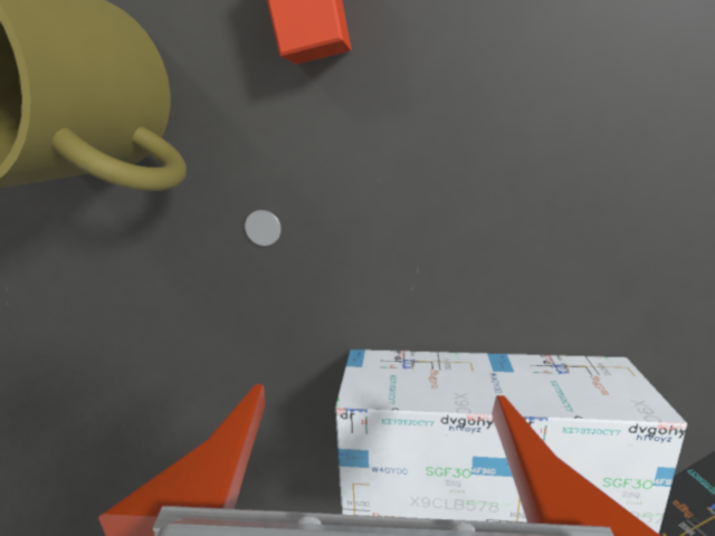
Q: Checking: how far is the box at pixel (x=453, y=446) from my camera right now? Report lengths in inches.
A: 8.2 inches
Q: distance camera the block at pixel (x=308, y=28)
Report lengths in inches.
A: 7.1 inches
Q: quick q: the coin at pixel (x=263, y=227) under 20 inches from the cam? True or false?
A: true
Q: As seen in the photo, which lies farther from the camera: pixel (x=660, y=386) or pixel (x=112, y=115)?
A: pixel (x=660, y=386)
Q: Given 10 inches, is the mug at pixel (x=82, y=95) nearer the camera than that? True or false?
A: true
Q: Depth to pixel (x=534, y=225), please. Report lengths in inches.
A: 8.9 inches
Q: Compute the depth of pixel (x=522, y=130) in camera coordinates. Report lengths in inches.
A: 8.4 inches
Q: What's the distance between pixel (x=660, y=386) and the mug at pixel (x=82, y=95)? Report lengths in inches.
A: 13.0 inches
